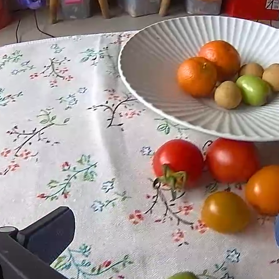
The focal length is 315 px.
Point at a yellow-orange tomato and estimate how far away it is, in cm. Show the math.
Pixel: (225, 212)
Edges: (201, 212), (250, 212)
Apparent span = 250 − 201 = 49 px
Actual span ≈ 3.2 cm
Distance from the camera = focal length × actual span / apparent span = 315 × 3.2 / 49 = 20.6 cm
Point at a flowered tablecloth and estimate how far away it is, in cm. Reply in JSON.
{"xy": [24, 146], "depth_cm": 24.9}
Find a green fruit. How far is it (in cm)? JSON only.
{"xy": [253, 89], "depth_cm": 27.5}
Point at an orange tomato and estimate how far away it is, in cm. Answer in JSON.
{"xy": [269, 188], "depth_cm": 20.4}
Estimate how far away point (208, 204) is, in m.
0.198
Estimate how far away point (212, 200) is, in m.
0.199
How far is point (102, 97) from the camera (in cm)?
28.9
